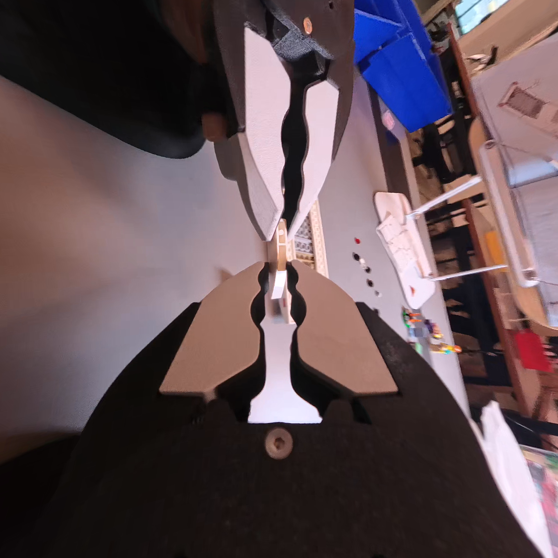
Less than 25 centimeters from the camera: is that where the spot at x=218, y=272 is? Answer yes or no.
yes
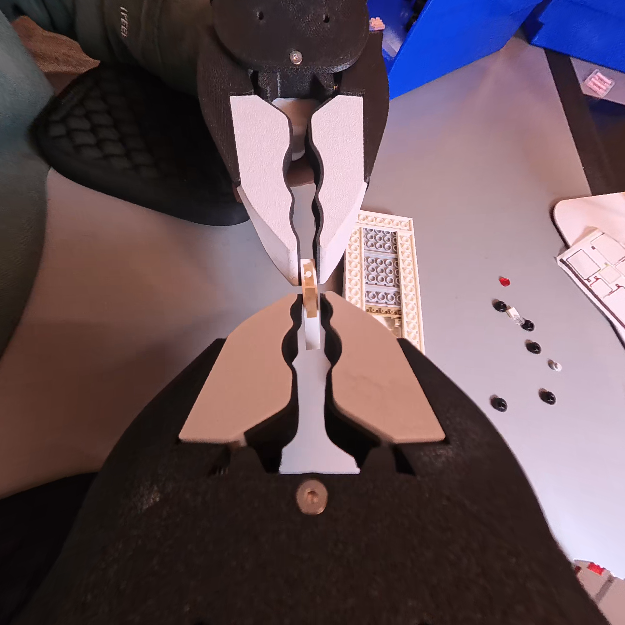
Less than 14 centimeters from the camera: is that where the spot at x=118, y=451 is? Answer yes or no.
yes
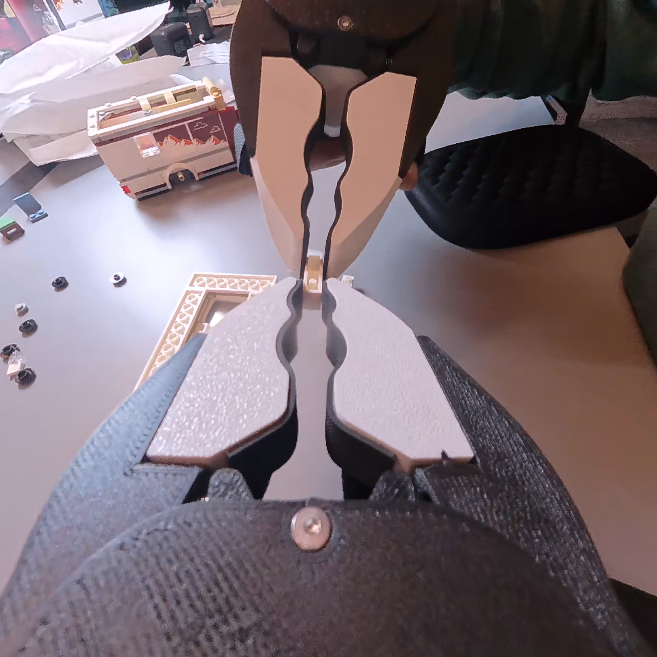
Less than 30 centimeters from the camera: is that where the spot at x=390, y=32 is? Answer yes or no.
yes
